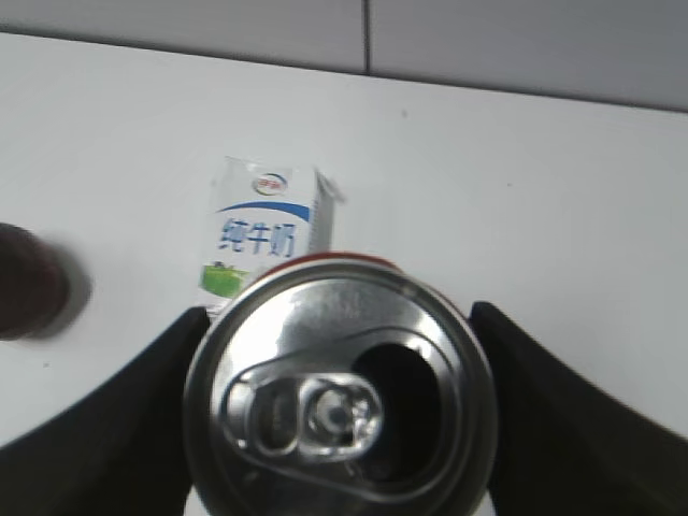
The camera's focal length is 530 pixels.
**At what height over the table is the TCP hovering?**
around 8.9 inches

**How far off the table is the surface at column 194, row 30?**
around 0.8 inches

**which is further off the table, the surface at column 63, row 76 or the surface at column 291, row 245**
the surface at column 291, row 245

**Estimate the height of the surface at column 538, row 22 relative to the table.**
around 2.7 inches

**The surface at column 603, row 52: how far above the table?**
around 1.9 inches

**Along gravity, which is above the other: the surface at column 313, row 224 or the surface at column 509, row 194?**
the surface at column 313, row 224

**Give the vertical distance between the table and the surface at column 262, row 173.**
around 1.2 inches

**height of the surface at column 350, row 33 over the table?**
around 1.5 inches

